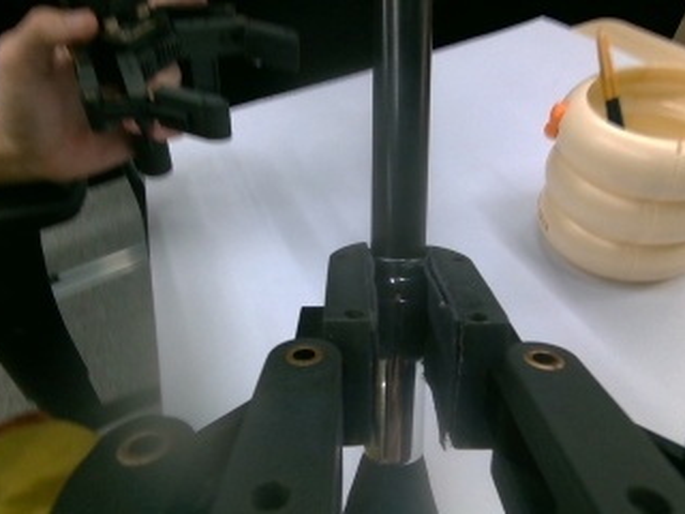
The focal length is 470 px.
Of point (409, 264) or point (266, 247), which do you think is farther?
point (266, 247)

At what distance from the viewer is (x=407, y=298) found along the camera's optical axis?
3.42 inches

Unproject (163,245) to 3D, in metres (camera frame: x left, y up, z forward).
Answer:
(0.142, 0.009, 0.374)

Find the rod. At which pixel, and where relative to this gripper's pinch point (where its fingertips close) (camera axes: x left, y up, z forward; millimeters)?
(401, 129), offset (1, 29, -31)

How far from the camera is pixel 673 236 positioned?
245 mm

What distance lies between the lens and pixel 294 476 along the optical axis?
0.046m

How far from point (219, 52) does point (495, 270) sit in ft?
0.762

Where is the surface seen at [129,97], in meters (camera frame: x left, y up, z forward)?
(0.109, 0.082, 0.239)

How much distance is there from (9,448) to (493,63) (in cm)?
58.0

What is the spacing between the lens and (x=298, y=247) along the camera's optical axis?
1.140 feet

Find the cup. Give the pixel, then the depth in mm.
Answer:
(656, 178), 221 mm

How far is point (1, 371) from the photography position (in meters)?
1.227

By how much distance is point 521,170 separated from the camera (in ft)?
1.214

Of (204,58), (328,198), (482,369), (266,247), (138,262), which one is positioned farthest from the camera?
(138,262)

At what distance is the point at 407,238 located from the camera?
0.085 meters

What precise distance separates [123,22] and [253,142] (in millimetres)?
190

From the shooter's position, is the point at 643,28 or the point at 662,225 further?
the point at 643,28

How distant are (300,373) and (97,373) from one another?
50.86 inches

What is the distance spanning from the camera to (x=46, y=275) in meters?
0.429
